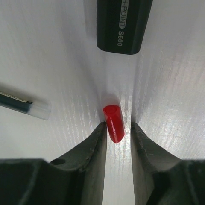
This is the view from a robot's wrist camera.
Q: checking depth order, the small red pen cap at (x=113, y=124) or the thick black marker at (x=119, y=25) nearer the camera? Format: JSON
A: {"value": "thick black marker"}
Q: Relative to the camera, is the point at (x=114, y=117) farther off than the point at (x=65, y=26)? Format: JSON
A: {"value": true}
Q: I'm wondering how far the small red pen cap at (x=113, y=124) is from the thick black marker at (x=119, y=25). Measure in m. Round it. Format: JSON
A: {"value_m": 0.07}
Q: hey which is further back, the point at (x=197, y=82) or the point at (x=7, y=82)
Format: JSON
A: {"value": "point at (x=7, y=82)"}
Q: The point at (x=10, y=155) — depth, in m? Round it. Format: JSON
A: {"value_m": 0.20}
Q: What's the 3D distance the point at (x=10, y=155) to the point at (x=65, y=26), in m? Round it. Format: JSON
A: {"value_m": 0.16}
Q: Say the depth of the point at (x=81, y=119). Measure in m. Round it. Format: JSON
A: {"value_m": 0.15}
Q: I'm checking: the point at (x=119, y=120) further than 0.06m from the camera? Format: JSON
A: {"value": true}
